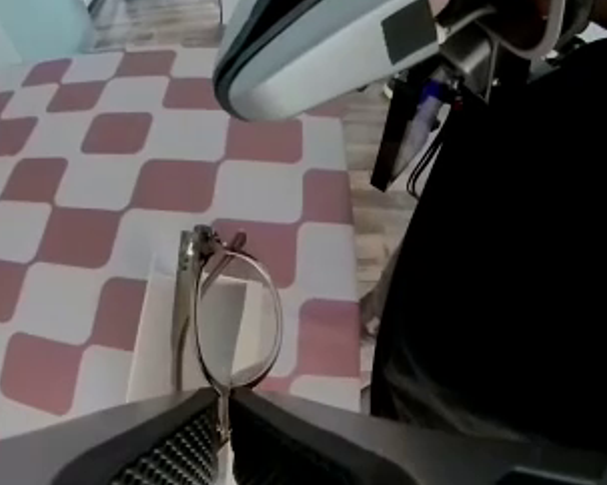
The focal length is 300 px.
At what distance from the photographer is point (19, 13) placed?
724 mm

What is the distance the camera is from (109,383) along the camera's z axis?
0.20 m

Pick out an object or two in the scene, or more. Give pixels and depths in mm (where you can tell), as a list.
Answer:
- red-and-white checked table [33, 219]: 237 mm
- pale glasses case [155, 325]

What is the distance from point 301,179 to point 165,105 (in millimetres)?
196

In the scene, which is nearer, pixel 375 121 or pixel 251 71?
pixel 251 71

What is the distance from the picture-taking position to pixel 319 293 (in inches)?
10.54

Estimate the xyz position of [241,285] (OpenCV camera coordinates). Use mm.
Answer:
(-48, 34, 235)

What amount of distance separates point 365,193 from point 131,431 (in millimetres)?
1300

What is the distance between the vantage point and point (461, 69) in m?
0.13

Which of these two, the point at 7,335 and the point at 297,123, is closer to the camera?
the point at 7,335

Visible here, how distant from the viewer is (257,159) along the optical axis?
314mm

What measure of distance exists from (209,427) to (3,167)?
1.332 feet

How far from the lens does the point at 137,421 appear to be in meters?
0.07

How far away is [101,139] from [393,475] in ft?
1.27

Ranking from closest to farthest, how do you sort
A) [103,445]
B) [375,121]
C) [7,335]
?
[103,445]
[7,335]
[375,121]

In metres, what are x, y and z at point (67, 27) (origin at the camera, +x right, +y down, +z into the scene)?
(-1.227, -1.241, 1.127)

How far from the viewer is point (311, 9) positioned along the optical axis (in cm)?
8.6

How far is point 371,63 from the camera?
0.310 ft
